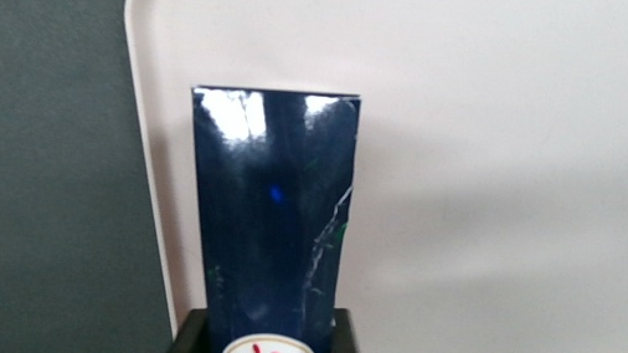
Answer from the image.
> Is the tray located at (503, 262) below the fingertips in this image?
No.
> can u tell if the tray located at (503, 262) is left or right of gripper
Right.
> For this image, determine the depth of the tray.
231 mm.
